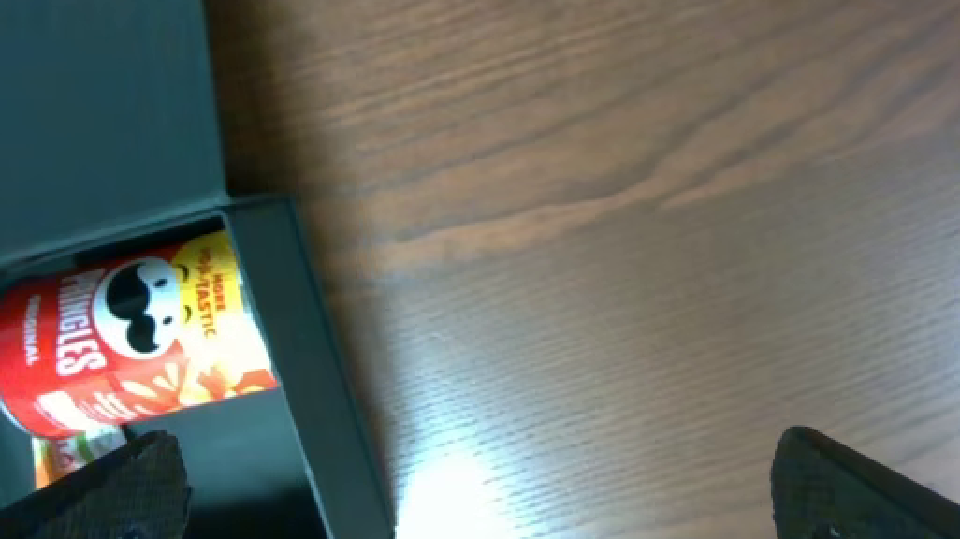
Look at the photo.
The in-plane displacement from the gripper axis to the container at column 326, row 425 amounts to 5.9 centimetres to the left and 9.6 centimetres down.
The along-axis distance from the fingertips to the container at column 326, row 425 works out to 12.5 centimetres.
